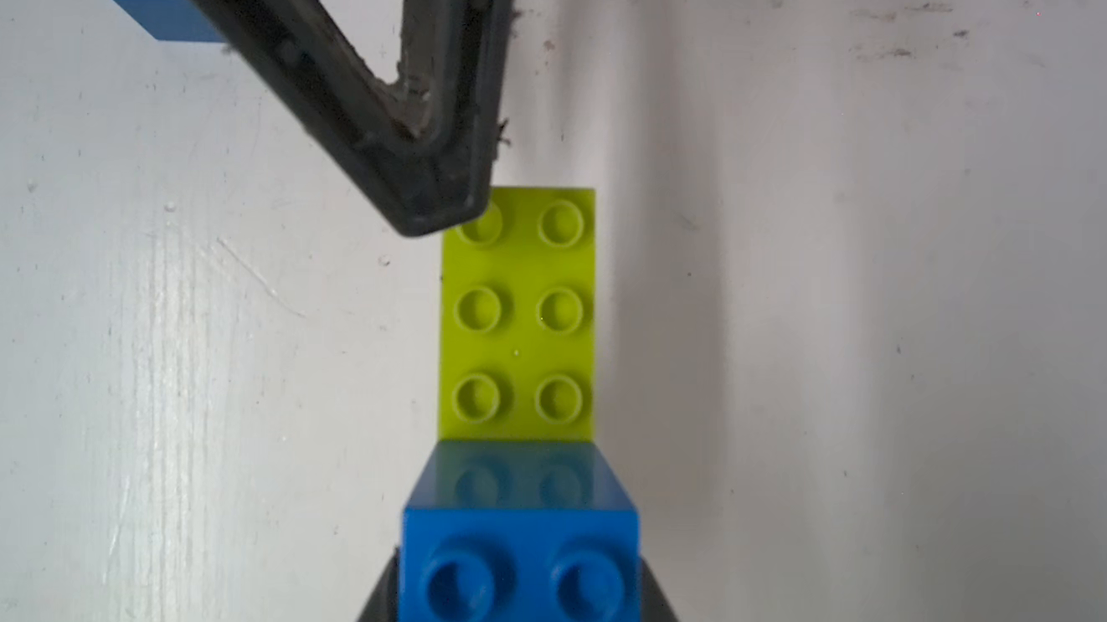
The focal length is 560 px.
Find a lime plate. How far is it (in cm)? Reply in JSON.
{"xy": [519, 311], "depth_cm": 11.4}
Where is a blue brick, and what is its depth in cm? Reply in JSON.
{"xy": [519, 549], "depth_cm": 7.5}
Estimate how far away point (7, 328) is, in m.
0.19
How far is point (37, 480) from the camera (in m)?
0.18
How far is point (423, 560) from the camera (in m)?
0.08
